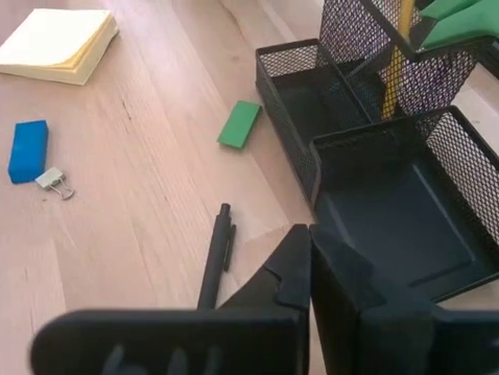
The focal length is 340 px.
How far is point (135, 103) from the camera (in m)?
0.274
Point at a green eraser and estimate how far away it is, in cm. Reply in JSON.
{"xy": [239, 124], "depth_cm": 26.2}
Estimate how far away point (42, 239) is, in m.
0.212
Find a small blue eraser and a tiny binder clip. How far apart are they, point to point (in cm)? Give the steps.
Small blue eraser: pixel (30, 139), depth ≈ 24.2 cm
Tiny binder clip: pixel (53, 178), depth ≈ 22.9 cm
Gap across the image ≈ 3.8 cm
Depth gap = 24.2 - 22.9 = 1.3 cm
Straight-line distance = sqrt(gap across the image^2 + depth gap^2) = sqrt(3.8^2 + 1.3^2) = 4.0 cm
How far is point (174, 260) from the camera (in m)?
0.210
